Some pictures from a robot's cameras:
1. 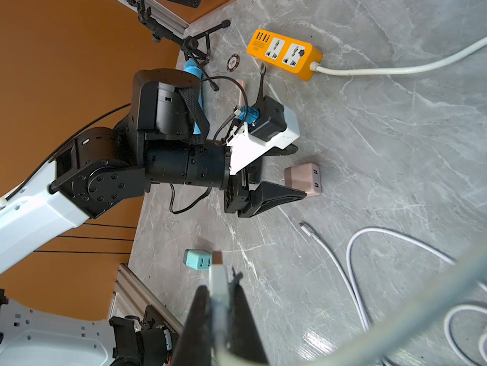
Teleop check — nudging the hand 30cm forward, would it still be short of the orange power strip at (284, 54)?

yes

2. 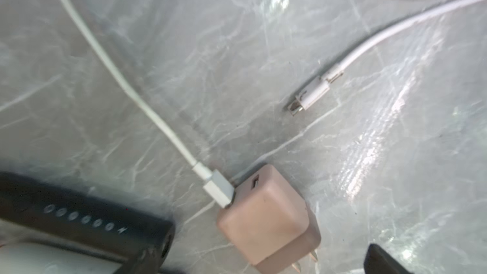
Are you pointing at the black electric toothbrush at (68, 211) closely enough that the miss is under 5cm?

no

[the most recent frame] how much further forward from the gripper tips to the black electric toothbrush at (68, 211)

3.9cm

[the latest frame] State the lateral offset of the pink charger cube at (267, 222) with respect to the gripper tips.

right: 0.3cm

